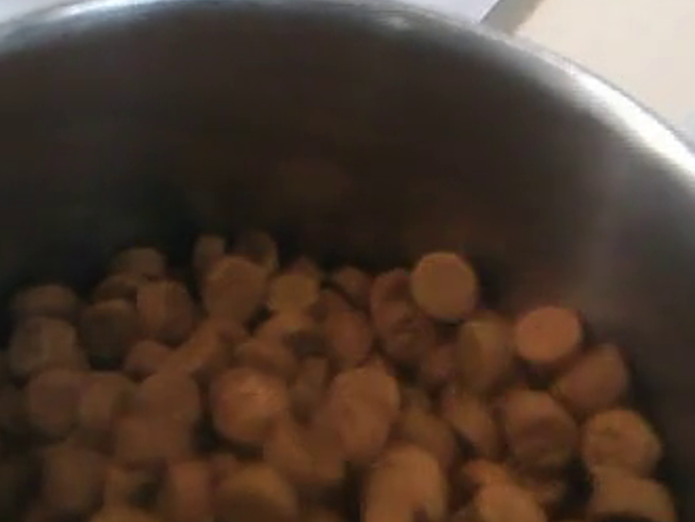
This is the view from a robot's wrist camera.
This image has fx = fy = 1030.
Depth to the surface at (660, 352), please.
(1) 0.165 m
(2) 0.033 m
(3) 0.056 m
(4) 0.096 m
4
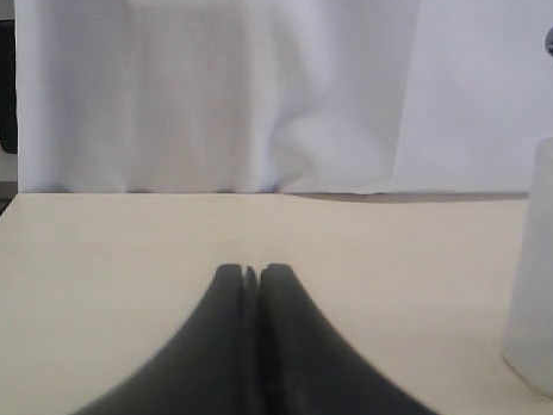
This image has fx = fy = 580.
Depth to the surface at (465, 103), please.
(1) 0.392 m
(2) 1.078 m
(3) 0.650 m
3
